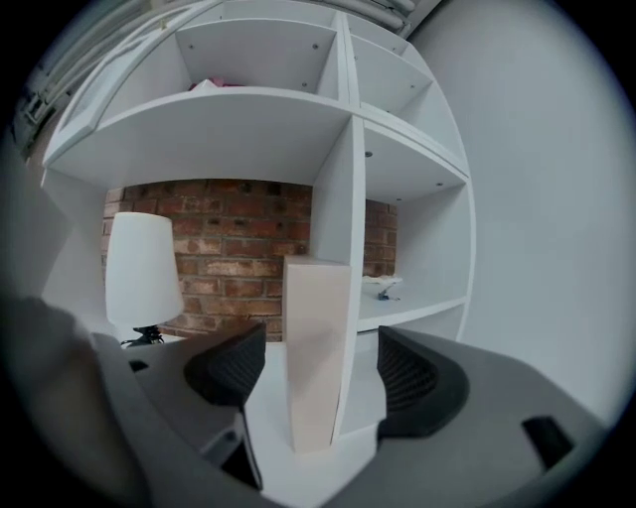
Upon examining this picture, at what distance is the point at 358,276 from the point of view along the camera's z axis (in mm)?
151

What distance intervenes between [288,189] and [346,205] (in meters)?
0.322

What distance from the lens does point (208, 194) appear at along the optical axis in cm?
36.5

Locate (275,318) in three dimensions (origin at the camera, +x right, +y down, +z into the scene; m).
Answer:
(-0.138, 0.202, 0.430)

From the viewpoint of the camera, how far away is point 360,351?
411mm

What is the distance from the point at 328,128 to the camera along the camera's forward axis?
17.6 cm

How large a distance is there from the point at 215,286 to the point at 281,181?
1.153 feet

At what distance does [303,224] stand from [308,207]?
0.055m

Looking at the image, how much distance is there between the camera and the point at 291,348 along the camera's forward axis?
0.122 m

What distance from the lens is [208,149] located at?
0.653 ft

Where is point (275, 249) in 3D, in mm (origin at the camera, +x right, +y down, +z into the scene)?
(-130, -11, 426)

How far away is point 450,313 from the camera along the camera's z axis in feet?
0.827

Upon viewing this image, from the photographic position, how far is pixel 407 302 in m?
0.219

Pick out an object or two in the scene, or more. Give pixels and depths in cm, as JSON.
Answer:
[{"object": "shelf divider", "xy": [338, 179], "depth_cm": 19.1}]

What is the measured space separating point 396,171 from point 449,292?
27.7 centimetres

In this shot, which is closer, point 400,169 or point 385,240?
point 400,169

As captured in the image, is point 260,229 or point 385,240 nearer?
point 260,229

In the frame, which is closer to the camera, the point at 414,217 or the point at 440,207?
the point at 440,207
